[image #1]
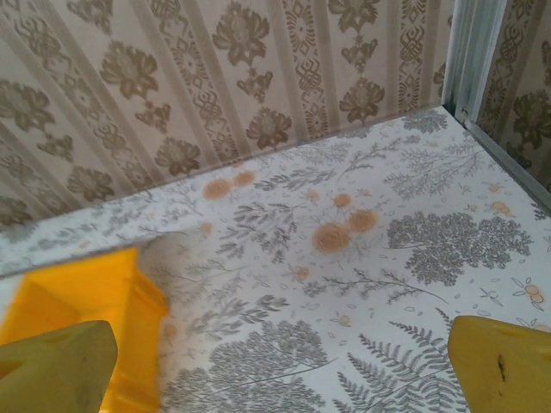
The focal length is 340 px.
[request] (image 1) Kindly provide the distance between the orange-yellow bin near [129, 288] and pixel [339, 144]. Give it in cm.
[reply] approx. 32.2 centimeters
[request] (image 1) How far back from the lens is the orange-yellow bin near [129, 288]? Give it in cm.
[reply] approx. 29.4 centimeters
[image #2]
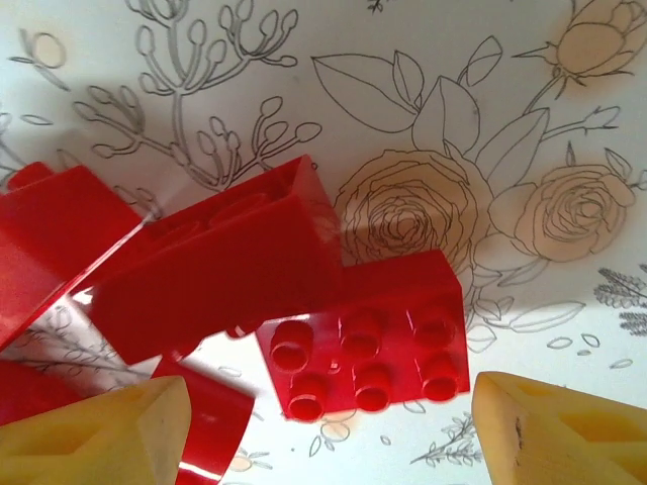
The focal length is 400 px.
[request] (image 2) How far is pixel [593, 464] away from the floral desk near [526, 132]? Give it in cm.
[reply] approx. 6.6 centimeters
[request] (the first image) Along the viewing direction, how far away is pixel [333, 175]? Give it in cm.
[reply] approx. 43.6 centimeters
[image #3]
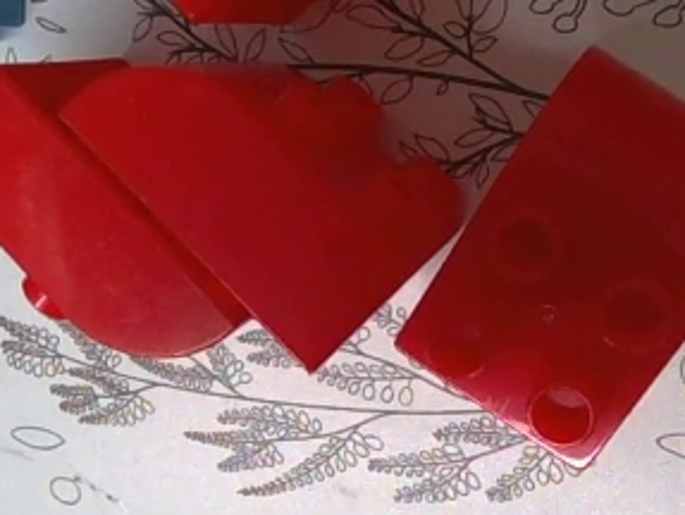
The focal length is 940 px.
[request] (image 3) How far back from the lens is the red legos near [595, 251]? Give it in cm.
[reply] approx. 11.6 centimeters
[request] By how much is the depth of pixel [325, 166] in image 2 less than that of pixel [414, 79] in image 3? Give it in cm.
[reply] 4.6 centimeters
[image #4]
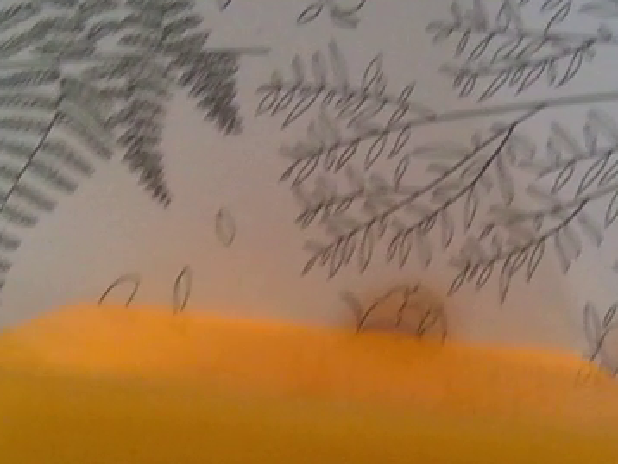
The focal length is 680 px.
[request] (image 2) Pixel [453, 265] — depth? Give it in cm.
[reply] approx. 10.4 centimeters
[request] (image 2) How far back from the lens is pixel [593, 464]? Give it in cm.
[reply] approx. 5.5 centimeters
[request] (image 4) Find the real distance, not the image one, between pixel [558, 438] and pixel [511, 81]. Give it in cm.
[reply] approx. 8.3 centimeters
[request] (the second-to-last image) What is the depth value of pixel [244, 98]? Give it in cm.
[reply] approx. 11.6 centimeters
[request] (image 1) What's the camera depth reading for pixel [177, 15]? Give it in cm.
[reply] approx. 36.8 centimeters
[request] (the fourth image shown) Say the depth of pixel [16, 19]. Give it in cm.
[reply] approx. 13.3 centimeters
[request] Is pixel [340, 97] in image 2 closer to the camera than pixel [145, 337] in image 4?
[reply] yes
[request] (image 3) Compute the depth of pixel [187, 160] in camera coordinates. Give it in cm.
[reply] approx. 11.8 centimeters
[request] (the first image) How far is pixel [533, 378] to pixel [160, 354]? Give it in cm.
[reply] approx. 32.9 centimeters
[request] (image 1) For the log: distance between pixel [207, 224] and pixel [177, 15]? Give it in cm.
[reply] approx. 24.3 centimeters
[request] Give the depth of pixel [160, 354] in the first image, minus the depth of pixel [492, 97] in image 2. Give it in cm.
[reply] 24.0 centimeters
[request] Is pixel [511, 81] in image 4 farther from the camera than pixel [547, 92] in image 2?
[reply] yes
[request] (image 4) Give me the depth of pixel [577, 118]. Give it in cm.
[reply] approx. 12.6 centimeters
